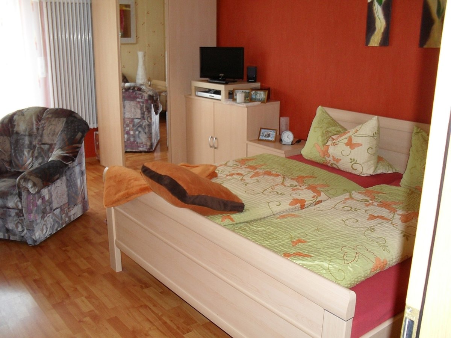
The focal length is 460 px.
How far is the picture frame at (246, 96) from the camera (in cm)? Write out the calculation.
Endpoints: (233, 94), (250, 94)
Real span ≈ 16.9 cm
Apparent span = 250 - 233 = 17 px
Distance from the camera = focal length × real span / apparent span = 460 × 16.9 / 17 = 457.3 cm
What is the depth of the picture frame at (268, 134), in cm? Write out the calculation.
Endpoints: (259, 133), (276, 136)
Real span ≈ 16.8 cm
Apparent span = √((276 - 259)² + (136 - 133)²) = 17 px
Distance from the camera = focal length × real span / apparent span = 460 × 16.8 / 17 = 454.6 cm
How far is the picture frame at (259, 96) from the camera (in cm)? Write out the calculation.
Endpoints: (250, 95), (269, 95)
Real span ≈ 18.7 cm
Apparent span = 269 - 250 = 19 px
Distance from the camera = focal length × real span / apparent span = 460 × 18.7 / 19 = 452.7 cm
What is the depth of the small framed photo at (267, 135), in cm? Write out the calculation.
Endpoints: (258, 133), (276, 135)
Real span ≈ 16.7 cm
Apparent span = √((276 - 258)² + (135 - 133)²) = 18 px
Distance from the camera = focal length × real span / apparent span = 460 × 16.7 / 18 = 426.8 cm
